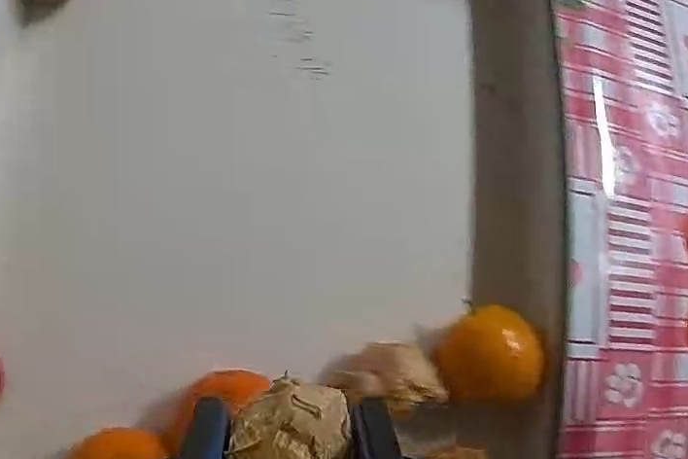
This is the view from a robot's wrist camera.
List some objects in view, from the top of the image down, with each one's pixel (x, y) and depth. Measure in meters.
- orange fruit: [491, 353], 0.181 m
- orange fruit: [236, 388], 0.172 m

